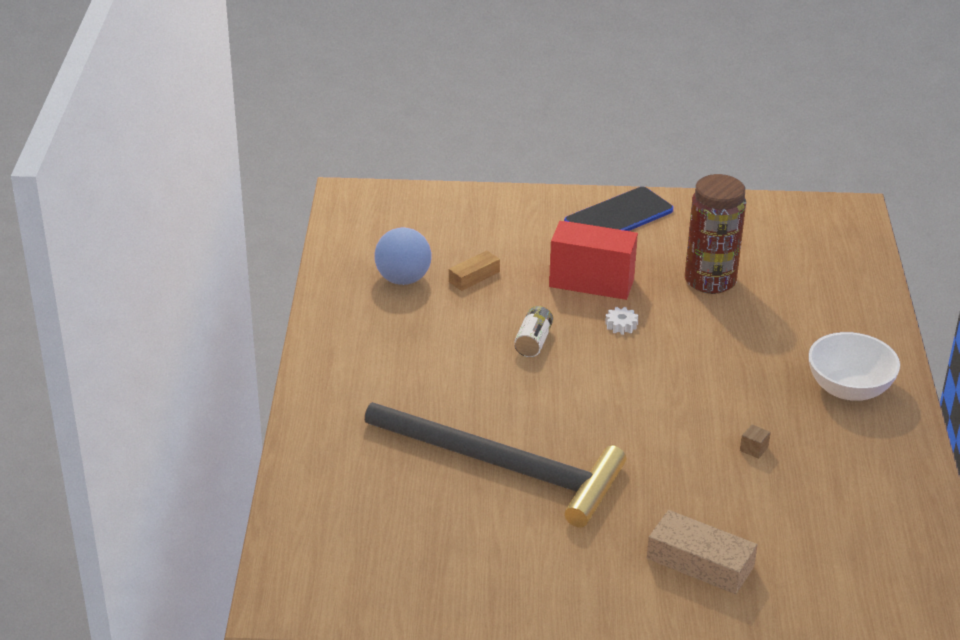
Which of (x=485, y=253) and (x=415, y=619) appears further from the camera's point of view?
(x=485, y=253)

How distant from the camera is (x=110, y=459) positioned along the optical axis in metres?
1.704

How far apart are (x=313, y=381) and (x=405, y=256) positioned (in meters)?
0.211

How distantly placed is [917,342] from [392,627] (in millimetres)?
776

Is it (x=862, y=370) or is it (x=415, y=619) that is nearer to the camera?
(x=415, y=619)

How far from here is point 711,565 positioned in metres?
1.792

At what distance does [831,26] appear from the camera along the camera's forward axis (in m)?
4.485

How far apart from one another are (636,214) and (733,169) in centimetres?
164.6

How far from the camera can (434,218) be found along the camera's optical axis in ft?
7.677

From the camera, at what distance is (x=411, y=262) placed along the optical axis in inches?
85.62

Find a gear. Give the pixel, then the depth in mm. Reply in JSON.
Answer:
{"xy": [621, 320], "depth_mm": 2144}

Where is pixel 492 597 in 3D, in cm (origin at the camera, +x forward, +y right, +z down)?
(179.0, 1.3, 28.1)

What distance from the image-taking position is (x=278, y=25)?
4453 millimetres

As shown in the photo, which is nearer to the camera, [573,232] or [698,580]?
[698,580]

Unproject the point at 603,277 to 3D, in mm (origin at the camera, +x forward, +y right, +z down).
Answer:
(2188, 153, -53)

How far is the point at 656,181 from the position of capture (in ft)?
12.764

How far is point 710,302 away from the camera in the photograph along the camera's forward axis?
2.197m

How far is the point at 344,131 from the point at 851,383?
2.173 metres

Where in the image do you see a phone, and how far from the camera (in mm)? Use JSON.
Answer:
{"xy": [624, 210], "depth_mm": 2346}
